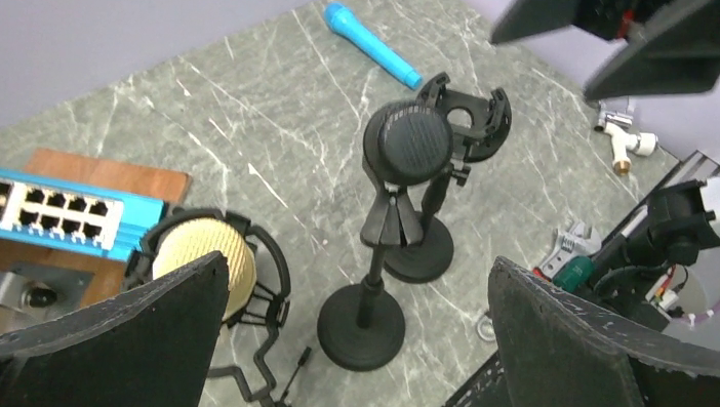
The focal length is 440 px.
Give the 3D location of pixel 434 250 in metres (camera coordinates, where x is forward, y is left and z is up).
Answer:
(0.610, -0.104, -0.065)

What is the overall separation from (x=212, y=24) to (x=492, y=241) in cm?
60.7

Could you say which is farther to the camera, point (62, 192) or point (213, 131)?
point (213, 131)

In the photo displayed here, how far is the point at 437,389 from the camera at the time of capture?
20.64 inches

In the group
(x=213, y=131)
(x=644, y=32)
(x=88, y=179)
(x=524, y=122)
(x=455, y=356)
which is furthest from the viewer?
(x=524, y=122)

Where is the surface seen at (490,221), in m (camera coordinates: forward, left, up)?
(0.656, -0.196, -0.028)

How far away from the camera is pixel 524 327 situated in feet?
0.359

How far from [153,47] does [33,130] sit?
222mm

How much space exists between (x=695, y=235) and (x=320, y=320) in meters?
0.465

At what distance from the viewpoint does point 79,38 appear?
0.665 metres

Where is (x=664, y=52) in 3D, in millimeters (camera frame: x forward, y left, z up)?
(239, -169, 84)

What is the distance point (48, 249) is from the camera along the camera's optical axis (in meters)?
0.563

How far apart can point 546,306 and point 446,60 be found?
81.3cm

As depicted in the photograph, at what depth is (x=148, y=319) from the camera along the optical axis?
0.317 feet

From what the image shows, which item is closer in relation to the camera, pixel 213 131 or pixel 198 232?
pixel 198 232

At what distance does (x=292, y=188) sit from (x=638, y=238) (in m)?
0.495

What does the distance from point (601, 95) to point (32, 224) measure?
0.359 metres

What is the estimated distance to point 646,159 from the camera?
751 millimetres

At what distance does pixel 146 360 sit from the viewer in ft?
0.316

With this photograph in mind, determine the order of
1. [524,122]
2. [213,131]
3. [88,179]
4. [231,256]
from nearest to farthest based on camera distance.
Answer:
[231,256]
[88,179]
[213,131]
[524,122]

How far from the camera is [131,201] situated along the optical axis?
29.0 centimetres

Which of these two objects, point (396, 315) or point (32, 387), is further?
point (396, 315)

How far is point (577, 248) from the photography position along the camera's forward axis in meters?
0.624
